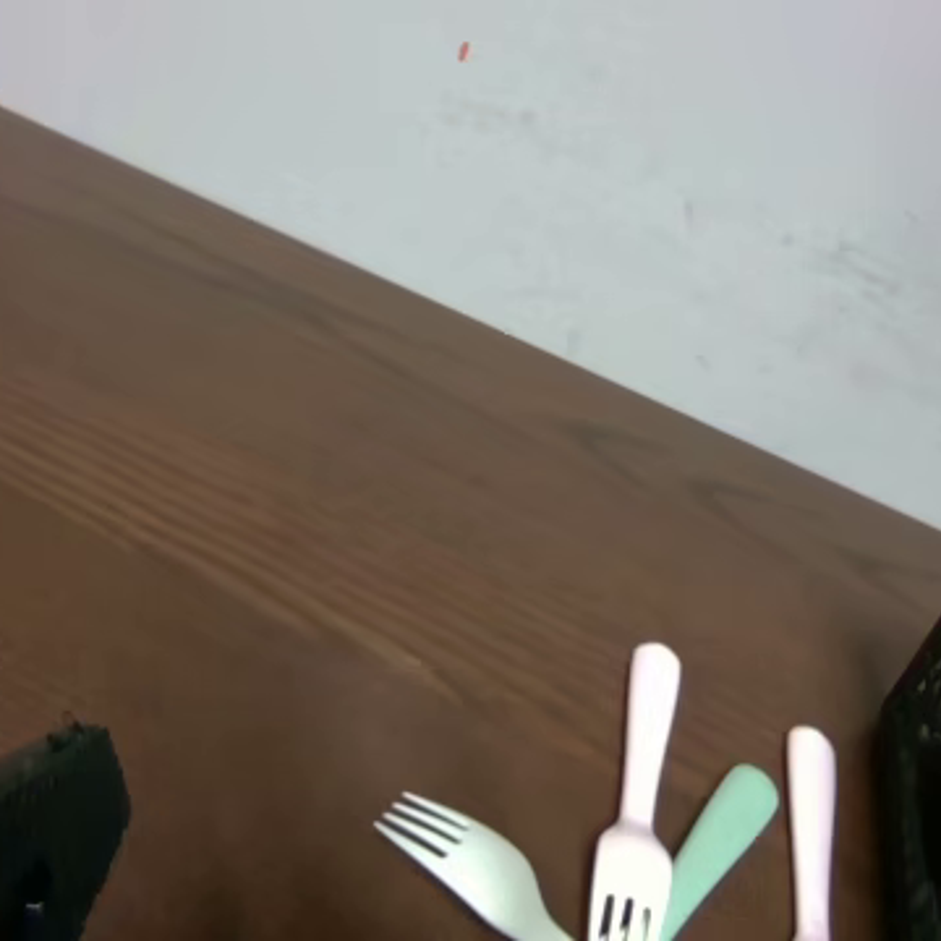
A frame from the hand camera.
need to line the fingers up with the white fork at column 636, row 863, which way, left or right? Hmm, right.
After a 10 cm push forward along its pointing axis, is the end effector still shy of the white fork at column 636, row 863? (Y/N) Y
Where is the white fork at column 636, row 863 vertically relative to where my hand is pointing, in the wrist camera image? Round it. Go 18 cm down.
